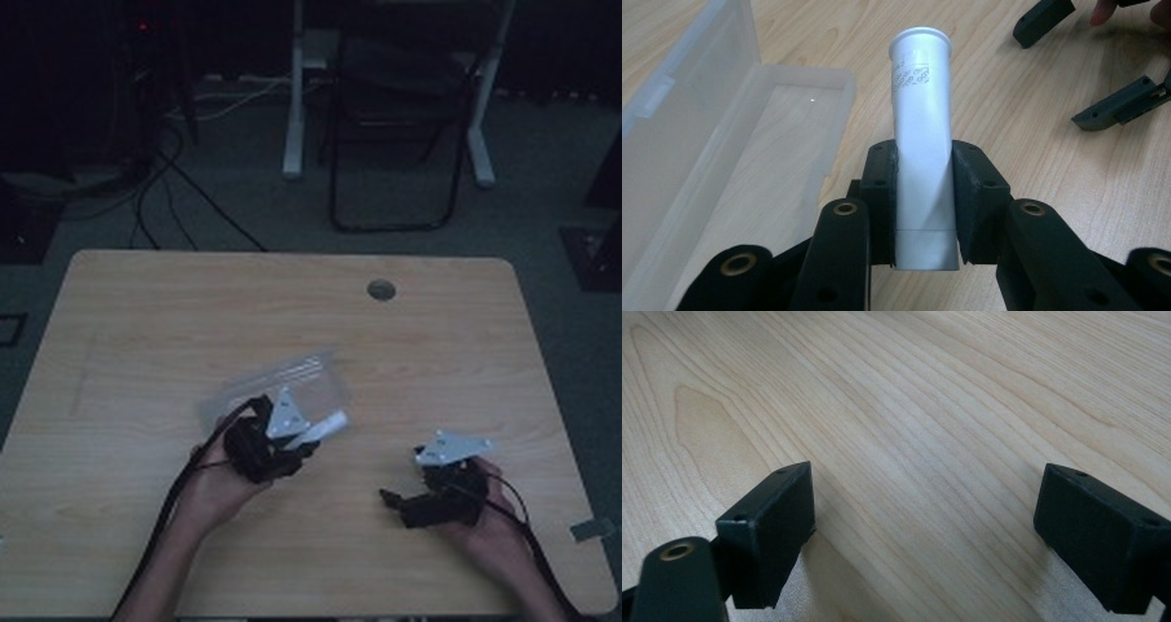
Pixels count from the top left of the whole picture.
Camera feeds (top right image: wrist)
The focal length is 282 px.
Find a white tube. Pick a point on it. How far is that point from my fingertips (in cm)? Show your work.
Where the fingertips would meet: pixel (920, 174), depth ≈ 11.4 cm
White tube: pixel (920, 109), depth ≈ 9.7 cm
Forward = object depth − fingertip depth = 9.7 − 11.4 = -1.7 cm
Right of the fingertips ≈ -0.1 cm
Down from the fingertips ≈ -2.3 cm
Distance = √(forward² + right² + down²) = √((-1.7)² + (-0.1)² + (-2.3)²) = 2.9 cm
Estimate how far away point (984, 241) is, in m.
0.08
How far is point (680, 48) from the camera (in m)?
0.12
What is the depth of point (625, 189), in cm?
11.2
